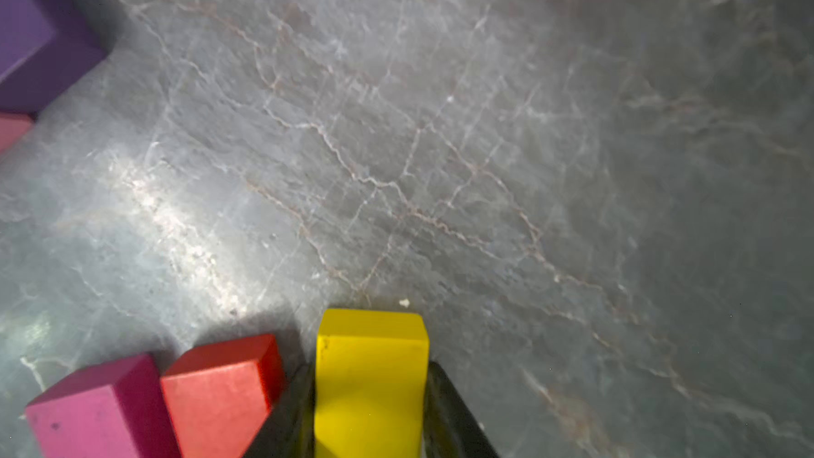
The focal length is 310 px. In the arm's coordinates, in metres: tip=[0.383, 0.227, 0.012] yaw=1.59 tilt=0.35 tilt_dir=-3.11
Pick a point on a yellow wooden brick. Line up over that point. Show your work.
Yellow wooden brick: at (371, 399)
Going straight down, the gripper lands at: (370, 378)
Gap right in the picture ≈ 0.000 m
Gap up in the picture ≈ 0.002 m
Picture right, in the arm's axes = (cos(yaw), sin(yaw)) = (cos(1.59), sin(1.59)) = (-0.019, 1.000)
Picture up, in the arm's axes = (-sin(yaw), cos(yaw)) = (-1.000, -0.019)
Move = gap right * picture right + gap up * picture up = 0.000 * (-0.019, 1.000) + 0.002 * (-1.000, -0.019) = (-0.002, 0.000) m
New position = tip + move = (0.383, 0.227) + (-0.002, 0.000) = (0.381, 0.227) m
Distance to move = sqrt((-0.002)^2 + 0.000^2) = 0.002 m
Lined up before the move (within 0.02 m)? 0.002 < 0.02, so yes
